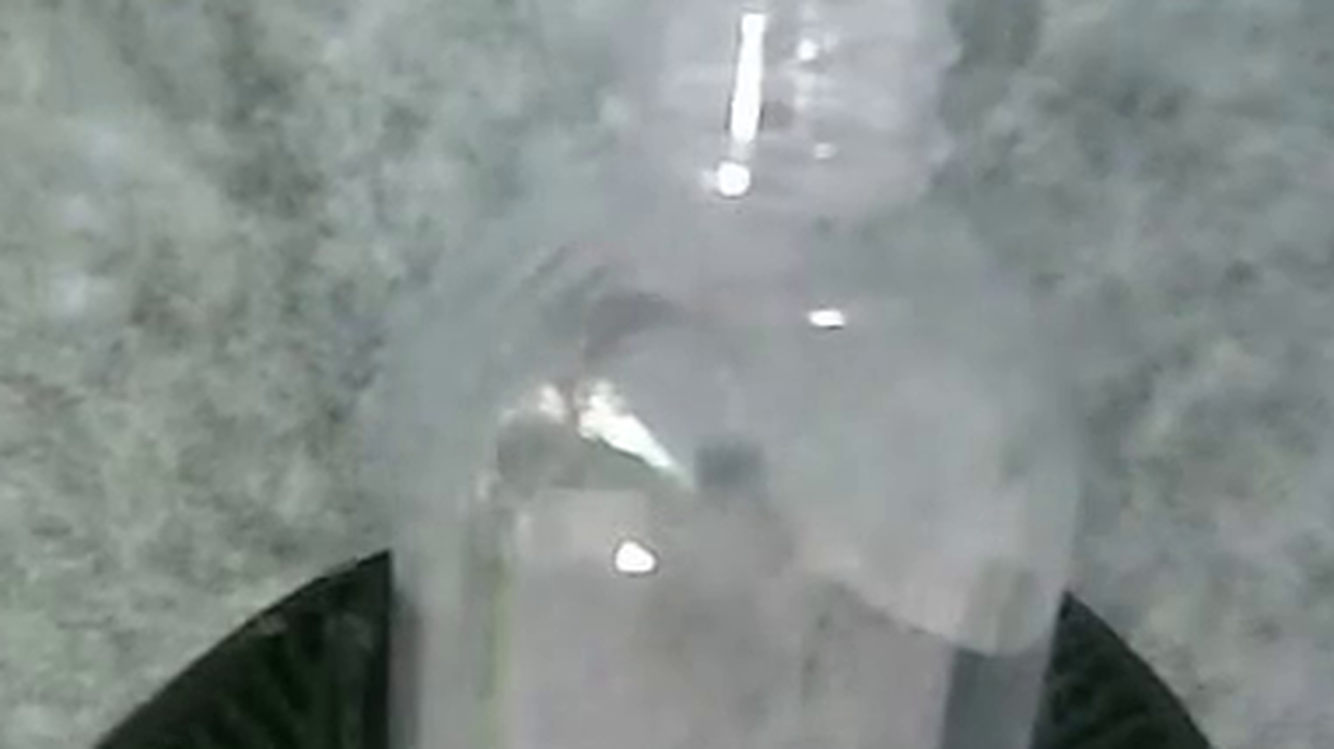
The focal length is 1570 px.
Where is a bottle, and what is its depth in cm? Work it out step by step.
Position in the image: (733, 460)
Opposite edges: (396, 546), (1068, 550)
Size in pixels = √((1068 - 396)² + (550 - 546)²) = 672 px
True size ≈ 5.5 cm
Distance = focal length · true size / size in pixels = 1570 · 5.5 / 672 = 12.8 cm
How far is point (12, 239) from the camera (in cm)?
12.4
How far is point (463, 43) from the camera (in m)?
0.12
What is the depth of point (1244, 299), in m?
0.13
